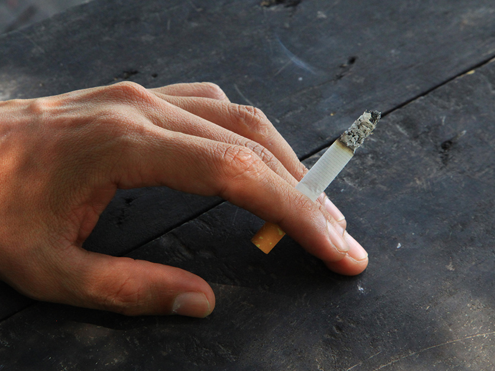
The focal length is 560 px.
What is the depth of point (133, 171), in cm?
22.1
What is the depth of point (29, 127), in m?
0.240
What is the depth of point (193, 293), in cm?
21.5
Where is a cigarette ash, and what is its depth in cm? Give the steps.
Location: (361, 130)
Endpoints: (345, 145), (377, 112)
Apparent size = √((377 - 345)² + (145 - 112)²) = 46 px
Real size ≈ 1.7 cm
Distance from the camera = focal length × real size / apparent size = 560 × 1.7 / 46 = 20.7 cm
